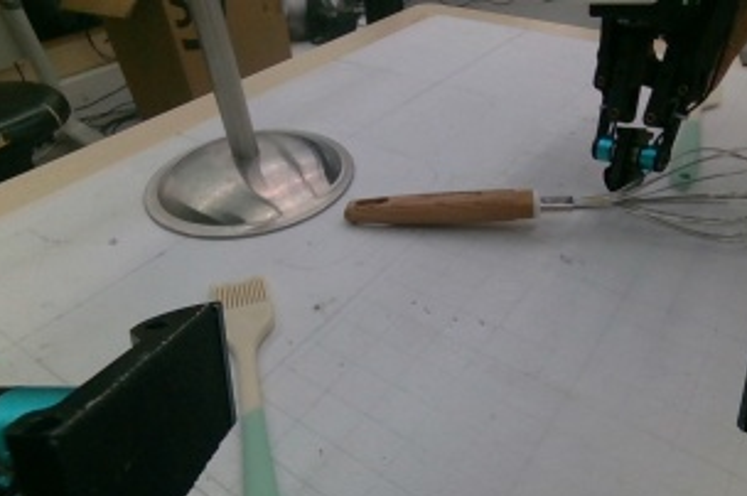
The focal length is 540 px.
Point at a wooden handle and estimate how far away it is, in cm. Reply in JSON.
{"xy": [480, 205], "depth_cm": 32.5}
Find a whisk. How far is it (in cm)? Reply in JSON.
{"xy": [723, 205], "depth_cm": 36.0}
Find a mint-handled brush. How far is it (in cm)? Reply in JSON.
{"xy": [242, 298], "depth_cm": 28.7}
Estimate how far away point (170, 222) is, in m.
0.347
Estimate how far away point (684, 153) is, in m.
0.406
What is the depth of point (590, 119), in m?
0.458
